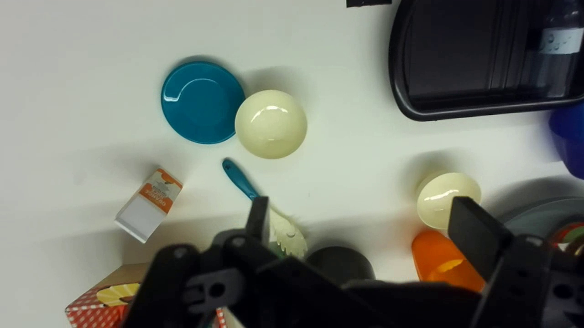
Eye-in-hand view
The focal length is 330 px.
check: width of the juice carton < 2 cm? No
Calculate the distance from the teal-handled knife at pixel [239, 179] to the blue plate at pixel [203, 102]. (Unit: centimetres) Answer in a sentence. The teal-handled knife and the blue plate sit about 10.5 cm from each other.
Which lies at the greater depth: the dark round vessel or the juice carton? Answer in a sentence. Looking at the dark round vessel and the juice carton, the one further back is the dark round vessel.
